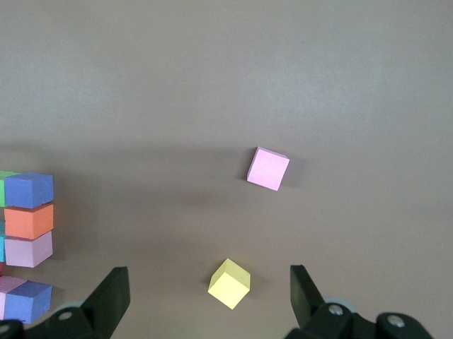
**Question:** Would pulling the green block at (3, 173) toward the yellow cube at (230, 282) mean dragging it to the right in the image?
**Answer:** Yes.

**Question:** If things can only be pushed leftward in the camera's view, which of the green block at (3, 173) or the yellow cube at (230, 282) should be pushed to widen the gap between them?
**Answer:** The green block.

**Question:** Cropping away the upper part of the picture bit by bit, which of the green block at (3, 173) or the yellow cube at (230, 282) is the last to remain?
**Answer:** The yellow cube.

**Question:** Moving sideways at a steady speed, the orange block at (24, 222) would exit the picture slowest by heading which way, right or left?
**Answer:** Right.

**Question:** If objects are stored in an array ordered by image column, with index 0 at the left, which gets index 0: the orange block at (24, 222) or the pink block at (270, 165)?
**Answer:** The orange block.

